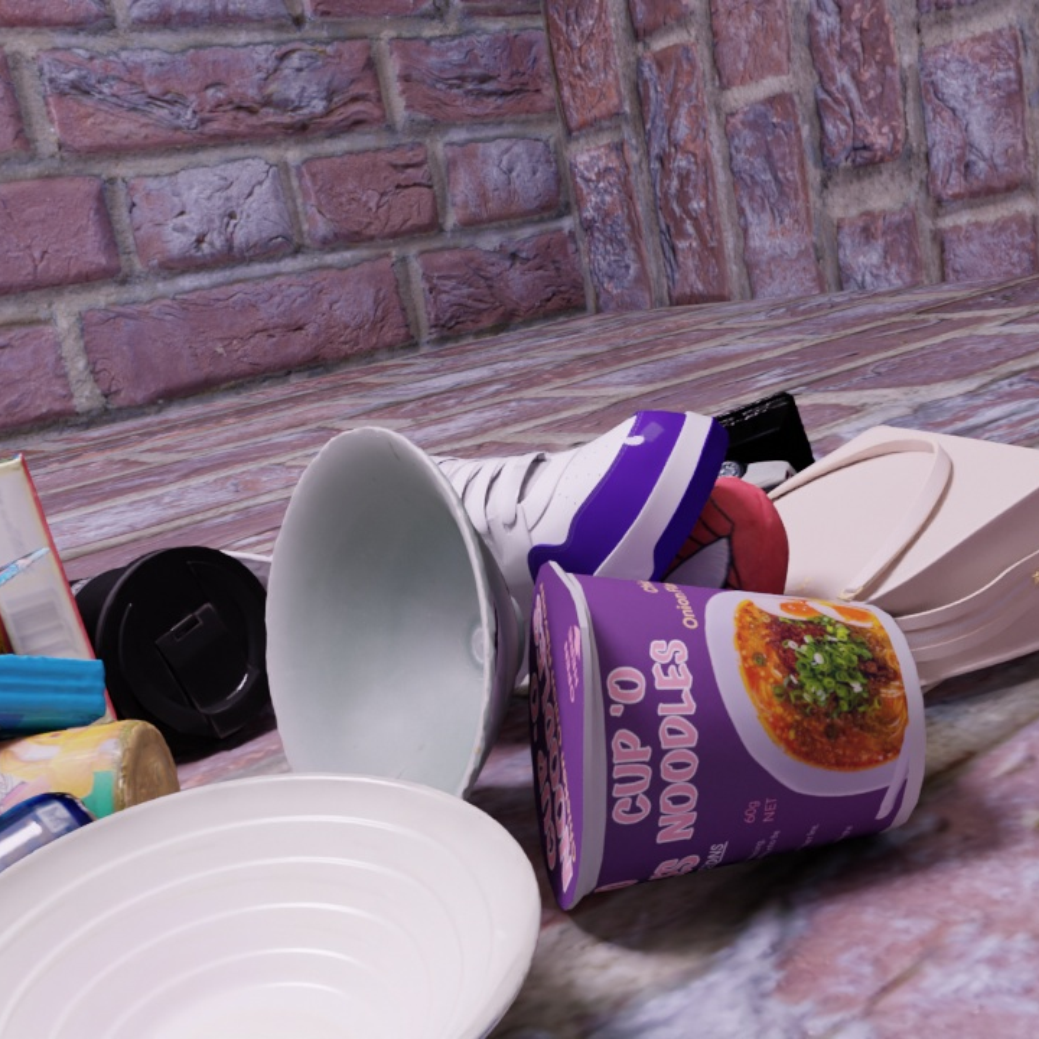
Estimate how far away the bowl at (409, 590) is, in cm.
53.2
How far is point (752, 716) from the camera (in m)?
0.412
